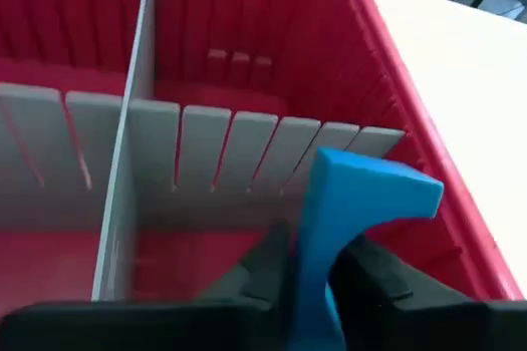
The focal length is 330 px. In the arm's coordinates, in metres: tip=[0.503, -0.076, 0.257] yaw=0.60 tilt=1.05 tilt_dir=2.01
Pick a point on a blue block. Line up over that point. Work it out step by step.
Blue block: at (350, 215)
Spot straight below the gripper: (315, 236)
Error right in the image ≈ -0.002 m
Error up in the image ≈ -0.008 m, after correcting for the viewing angle (in raw pixels, the point is above the landing spot)
Image right, in the arm's axes = (cos(yaw), sin(yaw)) = (cos(0.60), sin(0.60)) = (0.825, 0.565)
Image up, in the arm's axes = (-sin(yaw), cos(yaw)) = (-0.565, 0.825)
Move = error right · image right + error up · image up = -0.002 · (0.825, 0.565) + (-0.008) · (-0.565, 0.825) = (0.003, -0.008) m
Goal = tip + move = (0.503, -0.076) + (0.003, -0.008) = (0.506, -0.084) m
Length of the move = √(0.003² + (-0.008)²) = 0.009 m
Lined up already (within 0.02 m)? 0.009 < 0.02, so yes
